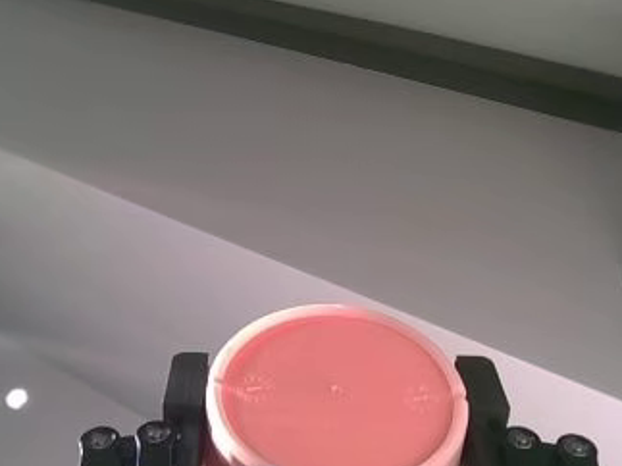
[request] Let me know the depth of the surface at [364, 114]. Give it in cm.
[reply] 94.7 centimetres.
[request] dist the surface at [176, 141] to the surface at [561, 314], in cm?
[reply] 49.4 centimetres.
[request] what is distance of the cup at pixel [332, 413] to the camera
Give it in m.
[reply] 0.145 metres.
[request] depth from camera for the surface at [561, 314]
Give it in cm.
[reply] 67.1 centimetres.
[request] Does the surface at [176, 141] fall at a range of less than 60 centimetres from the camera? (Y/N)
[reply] N.
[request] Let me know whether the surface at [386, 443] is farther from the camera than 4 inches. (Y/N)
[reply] Y.
